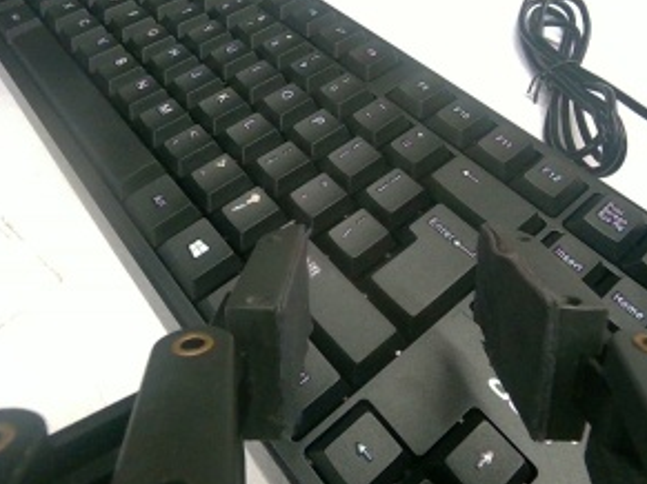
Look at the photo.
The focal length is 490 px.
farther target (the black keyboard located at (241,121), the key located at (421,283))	the black keyboard
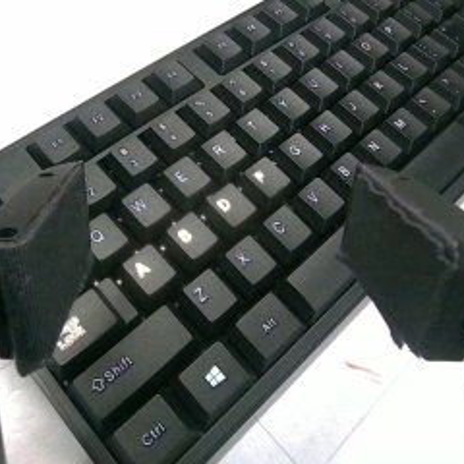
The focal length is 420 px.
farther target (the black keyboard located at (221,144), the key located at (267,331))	the black keyboard
